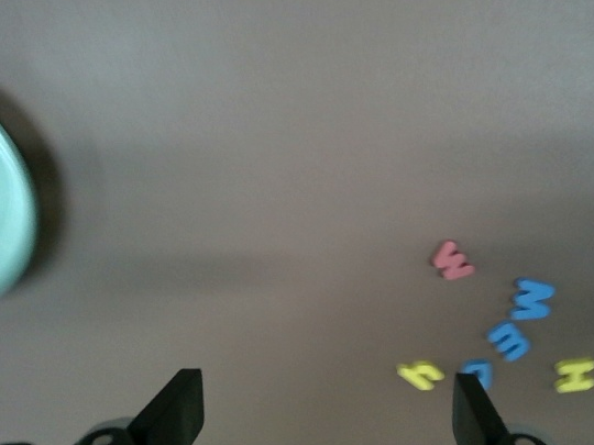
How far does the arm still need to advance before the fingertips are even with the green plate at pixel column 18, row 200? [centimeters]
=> 16.5
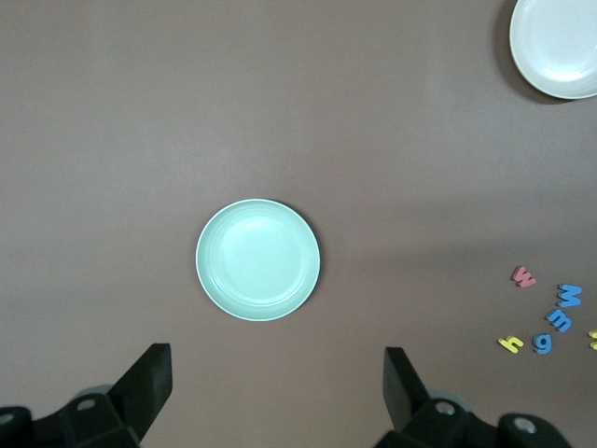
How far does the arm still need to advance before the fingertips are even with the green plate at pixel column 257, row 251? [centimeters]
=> 43.6
